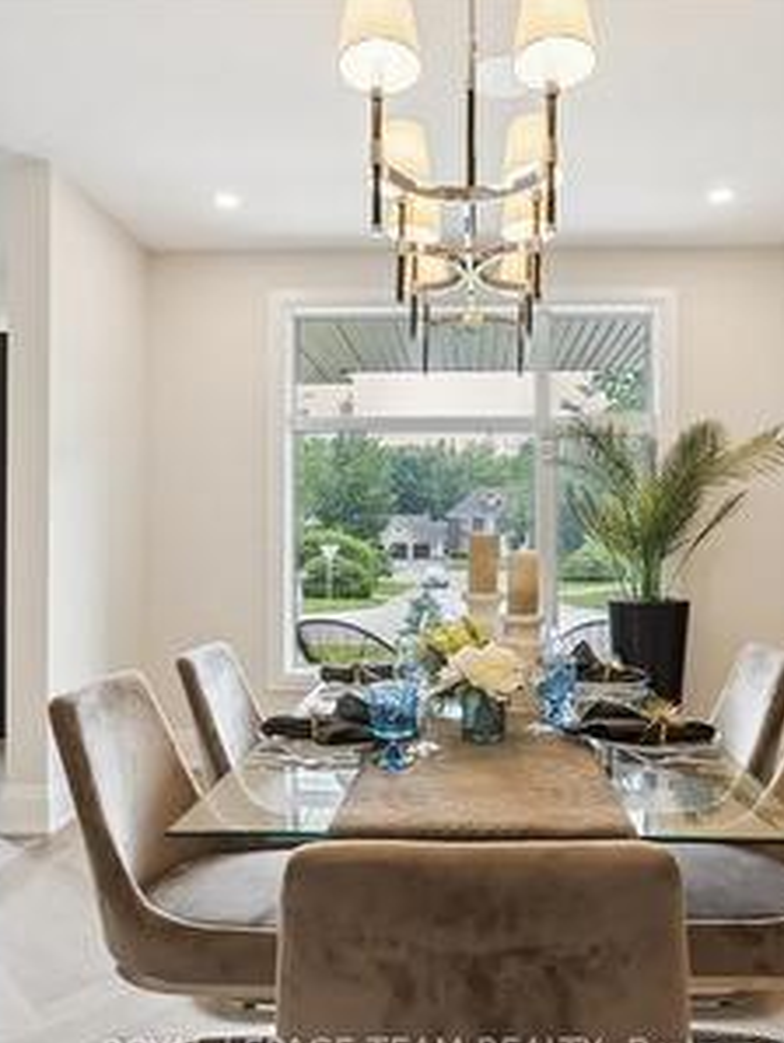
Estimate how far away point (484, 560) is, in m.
2.745
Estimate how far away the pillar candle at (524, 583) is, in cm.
274.8
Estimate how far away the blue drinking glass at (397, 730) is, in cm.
214.2
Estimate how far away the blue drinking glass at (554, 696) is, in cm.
242.8
